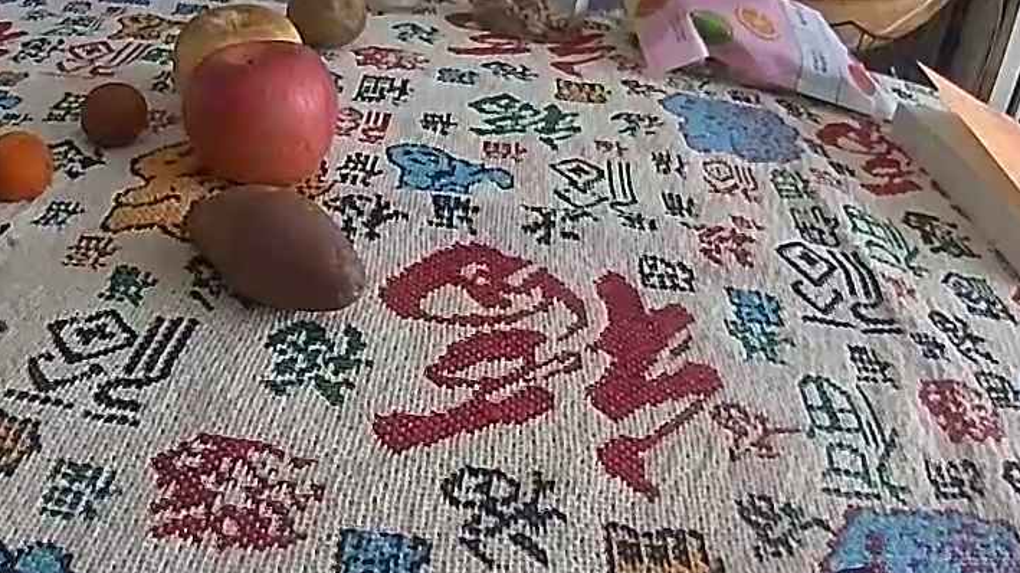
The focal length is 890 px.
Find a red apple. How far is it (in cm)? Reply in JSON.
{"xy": [262, 105], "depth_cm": 34.5}
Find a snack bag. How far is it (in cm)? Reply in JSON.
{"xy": [766, 41], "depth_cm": 55.2}
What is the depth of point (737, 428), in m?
0.280
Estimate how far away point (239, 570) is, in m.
0.214
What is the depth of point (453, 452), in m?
0.259
